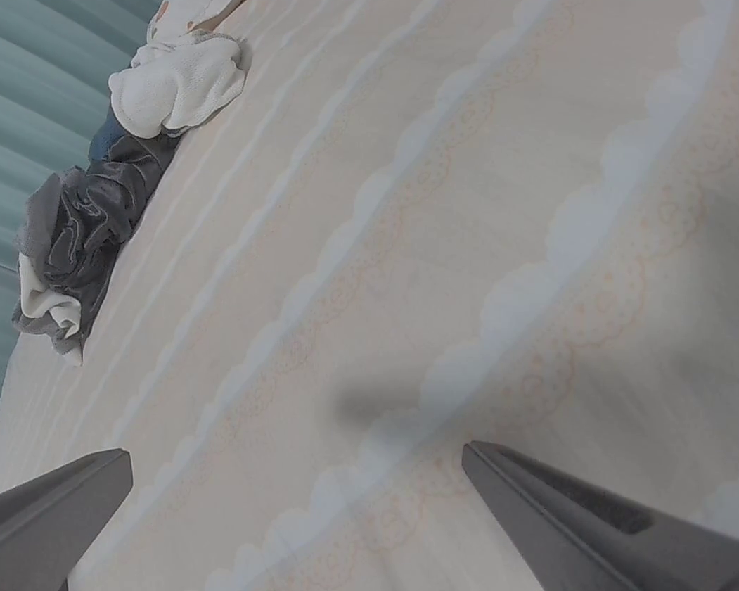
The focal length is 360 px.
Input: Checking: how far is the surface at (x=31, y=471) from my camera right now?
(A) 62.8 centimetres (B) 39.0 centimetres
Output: B
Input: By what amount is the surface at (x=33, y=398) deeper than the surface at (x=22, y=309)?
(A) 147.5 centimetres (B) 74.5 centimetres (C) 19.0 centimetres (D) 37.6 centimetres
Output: C
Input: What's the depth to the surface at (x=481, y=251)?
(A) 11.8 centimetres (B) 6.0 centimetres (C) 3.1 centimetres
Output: A
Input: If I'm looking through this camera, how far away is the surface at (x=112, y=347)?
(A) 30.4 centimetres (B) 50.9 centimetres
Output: A
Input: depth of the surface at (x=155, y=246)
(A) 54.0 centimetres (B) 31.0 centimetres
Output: B
